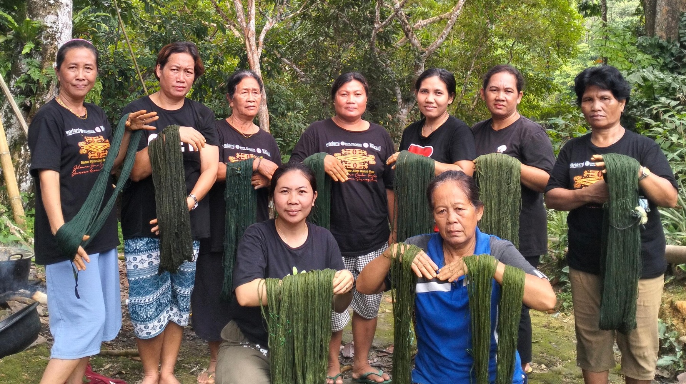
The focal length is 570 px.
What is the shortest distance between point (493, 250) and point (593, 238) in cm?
72

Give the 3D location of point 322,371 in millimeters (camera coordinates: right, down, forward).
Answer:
(-82, 731, 2336)

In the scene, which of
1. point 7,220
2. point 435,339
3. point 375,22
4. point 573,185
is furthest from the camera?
point 375,22

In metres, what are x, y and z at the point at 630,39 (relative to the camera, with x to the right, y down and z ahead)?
(3.63, -1.93, 7.23)

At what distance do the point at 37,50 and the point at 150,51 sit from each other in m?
2.11

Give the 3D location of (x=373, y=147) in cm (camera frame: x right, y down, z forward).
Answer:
(17, -24, 319)

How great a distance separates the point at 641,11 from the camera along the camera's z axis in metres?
9.35

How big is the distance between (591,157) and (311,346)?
1.50 metres

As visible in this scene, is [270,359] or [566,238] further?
[566,238]

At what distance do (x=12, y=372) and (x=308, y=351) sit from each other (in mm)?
1936

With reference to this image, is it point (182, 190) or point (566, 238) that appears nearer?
point (182, 190)

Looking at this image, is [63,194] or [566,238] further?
[566,238]

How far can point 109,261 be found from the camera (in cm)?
276

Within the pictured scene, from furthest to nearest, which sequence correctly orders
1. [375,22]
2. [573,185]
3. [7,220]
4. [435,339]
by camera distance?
[375,22] > [7,220] > [573,185] > [435,339]

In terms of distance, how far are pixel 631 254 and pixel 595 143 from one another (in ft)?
1.79

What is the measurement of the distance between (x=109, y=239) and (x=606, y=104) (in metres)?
2.42

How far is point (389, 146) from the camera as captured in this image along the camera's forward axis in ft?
10.7

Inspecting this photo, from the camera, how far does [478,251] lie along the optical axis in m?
2.29

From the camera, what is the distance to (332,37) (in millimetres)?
7750

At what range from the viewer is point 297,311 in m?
2.29

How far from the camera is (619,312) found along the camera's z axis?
102 inches

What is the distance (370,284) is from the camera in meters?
2.40

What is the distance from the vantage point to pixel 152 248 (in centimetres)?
292
